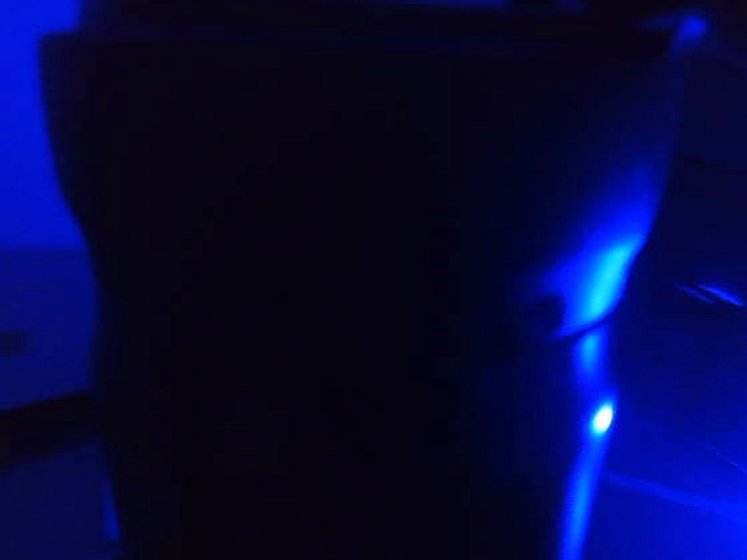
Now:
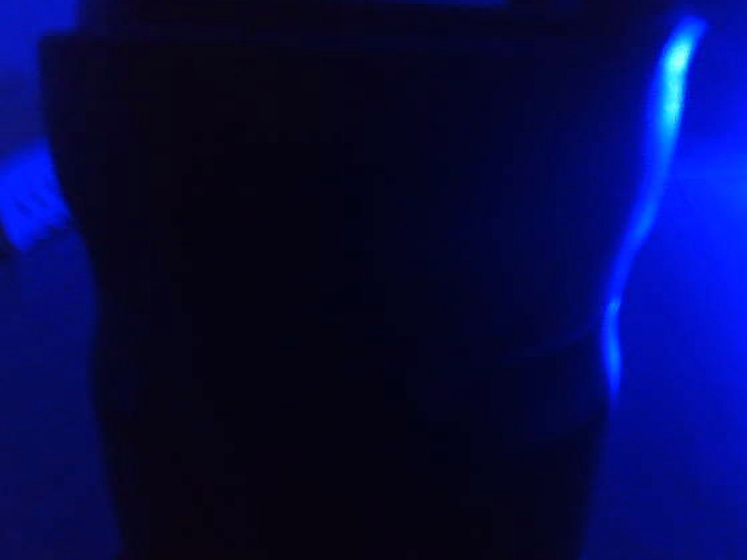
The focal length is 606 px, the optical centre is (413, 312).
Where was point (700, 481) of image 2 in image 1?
out of view
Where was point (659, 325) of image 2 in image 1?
out of view
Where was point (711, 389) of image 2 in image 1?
out of view
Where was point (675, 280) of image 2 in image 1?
out of view
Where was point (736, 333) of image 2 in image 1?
out of view
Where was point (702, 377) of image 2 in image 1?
out of view
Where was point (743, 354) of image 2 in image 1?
out of view
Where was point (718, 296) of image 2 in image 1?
out of view
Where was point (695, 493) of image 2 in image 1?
out of view
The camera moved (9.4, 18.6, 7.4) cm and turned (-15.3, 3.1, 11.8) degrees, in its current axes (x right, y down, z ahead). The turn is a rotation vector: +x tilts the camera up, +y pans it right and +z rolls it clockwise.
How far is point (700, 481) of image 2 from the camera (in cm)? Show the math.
In image 1: out of view, so can't triangulate
Depth by eye ~ 37.8 cm
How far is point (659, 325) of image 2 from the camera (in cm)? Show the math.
In image 1: out of view, so can't triangulate
Depth by eye ~ 58.1 cm
